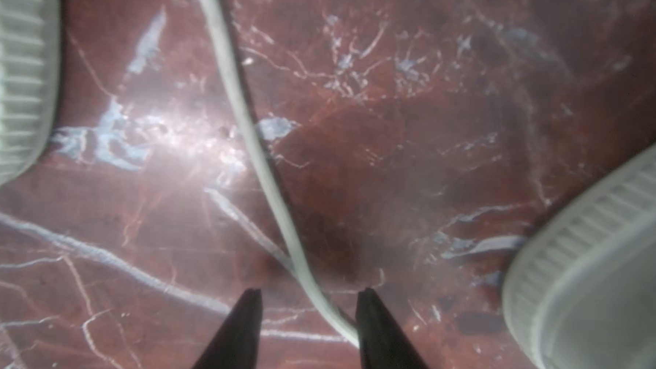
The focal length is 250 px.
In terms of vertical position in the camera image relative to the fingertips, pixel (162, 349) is further down.
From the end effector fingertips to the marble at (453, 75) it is 9 cm.
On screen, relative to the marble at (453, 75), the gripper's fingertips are lower.
